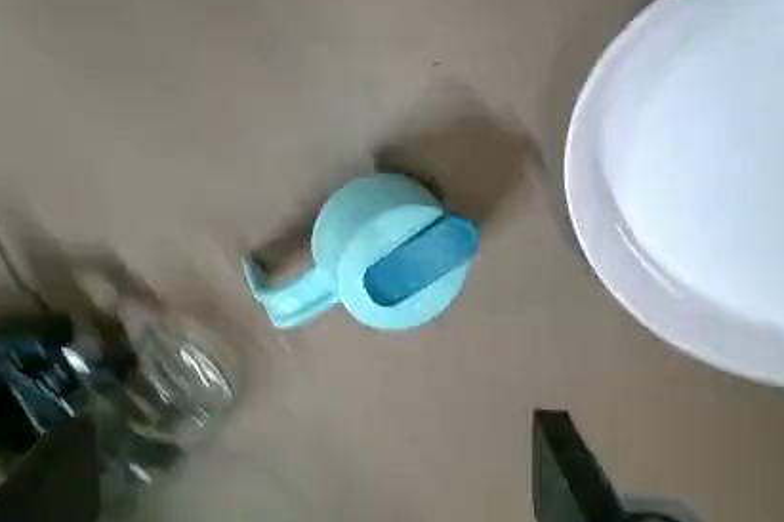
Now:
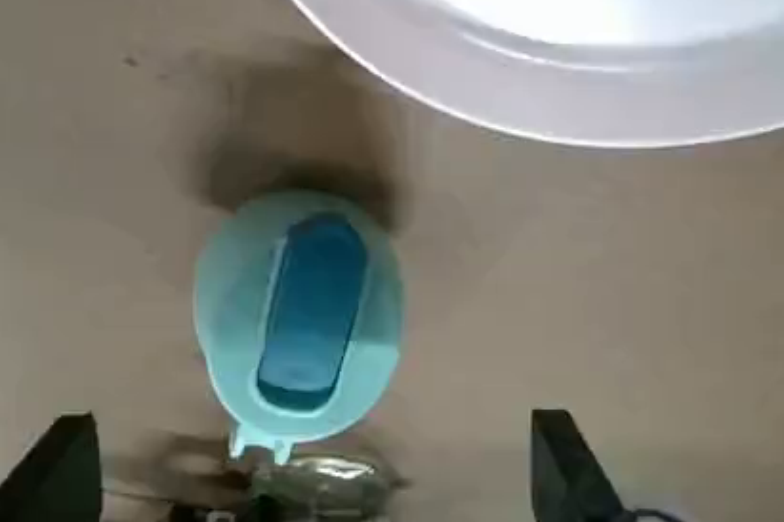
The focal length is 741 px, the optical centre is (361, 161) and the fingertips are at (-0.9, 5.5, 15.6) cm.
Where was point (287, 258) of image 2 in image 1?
[439, 222]
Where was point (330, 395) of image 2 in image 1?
[395, 304]
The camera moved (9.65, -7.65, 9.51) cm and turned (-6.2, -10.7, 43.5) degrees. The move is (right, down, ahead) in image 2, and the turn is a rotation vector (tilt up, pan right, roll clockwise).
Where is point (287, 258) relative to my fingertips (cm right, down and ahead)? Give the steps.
In image 1: (439, 222)
Lens distortion: small
With the camera's turn undone = (439, 222) rotated by (6.2, 10.7, -43.5) degrees = (563, 25)
Parallax in x = 563 − 287 = 276 px
Pixels from centre = 563 − 361 = 202 px
Depth = (focal length × move right − pixels from centre × move ahead) ÷ parallax = (741 × 9.65 − 202 × 9.51) ÷ 276 = (7150.65 − 1921.02) ÷ 276 = 5229.63 ÷ 276 = 18.9 cm
Right of the camera = (x − centre x) × depth ÷ focal length = (287 − 361) × 18.9 ÷ 741 = -1.9 cm
Down from the camera = (y − centre y) × depth ÷ focal length = (258 − 161) × 18.9 ÷ 741 = 2.5 cm
From the fingertips = (right, down, depth) − fingertips = (-1.9, 2.5, 18.9) − (-0.9, 5.5, 15.6) = (-1.0, -3.0, 3.3) cm
Between the fingers? no
